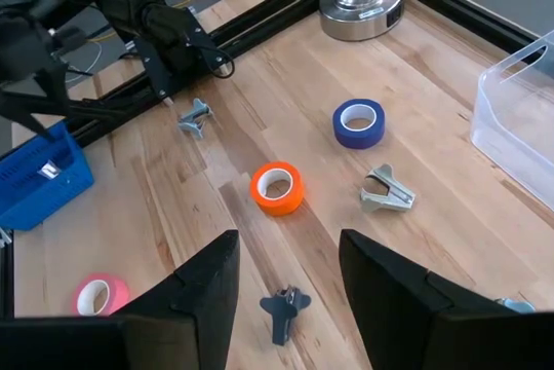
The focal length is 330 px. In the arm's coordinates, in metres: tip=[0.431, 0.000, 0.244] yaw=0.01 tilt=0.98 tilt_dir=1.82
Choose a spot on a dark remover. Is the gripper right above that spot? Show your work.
Dark remover: pixel (281, 307)
Spot straight below the gripper: (363, 346)
Error right in the picture ~ -0.066 m
Error up in the picture ~ 0.031 m
Picture right, in the arm's axes = (cos(yaw), sin(yaw)) = (cos(0.01), sin(0.01)) = (1.000, 0.010)
Picture up, in the arm's axes = (-sin(yaw), cos(yaw)) = (-0.010, 1.000)
Move = error right * picture right + error up * picture up = -0.066 * (1.000, 0.010) + 0.031 * (-0.010, 1.000) = (-0.066, 0.030) m
Goal = tip + move = (0.431, 0.000) + (-0.066, 0.030) = (0.365, 0.030) m
Length of the move = sqrt((-0.066)**2 + 0.030**2) = 0.072 m
Lined up (within 0.02 m)? 0.072 >= 0.02, so no
